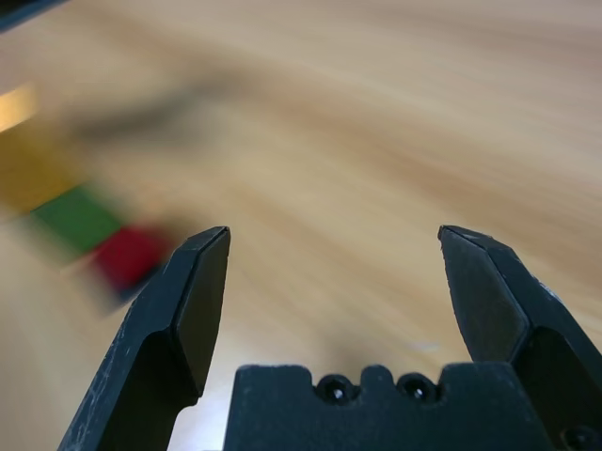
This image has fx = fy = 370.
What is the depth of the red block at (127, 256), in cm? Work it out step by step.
Physical size ≈ 4.3 cm
Edges: (104, 274), (157, 234)
Size in the image = sqrt((157 - 104)^2 + (274 - 234)^2) = 66 px
Distance = focal length * physical size / size in the image = 370 * 4.3 / 66 = 24.1 cm
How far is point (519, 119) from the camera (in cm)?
26.3
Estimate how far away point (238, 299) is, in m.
0.216
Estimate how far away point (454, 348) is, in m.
0.176
